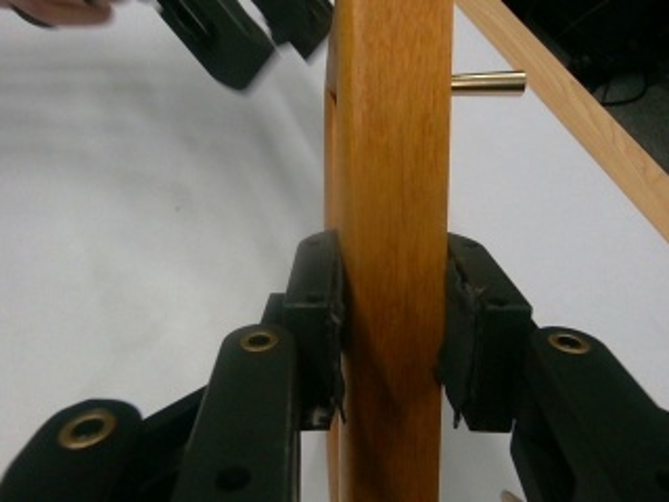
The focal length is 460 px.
**What depth does the camera see pixel (x=279, y=354) at?**
6.8 cm

**I want the one farther from the camera, pixel (x=402, y=377) or pixel (x=80, y=367).**
pixel (x=80, y=367)

**Which is nearer in depth, pixel (x=410, y=362) or pixel (x=532, y=379)?**
pixel (x=532, y=379)

**From the camera, how far is pixel (x=580, y=377)?**
6.2 cm

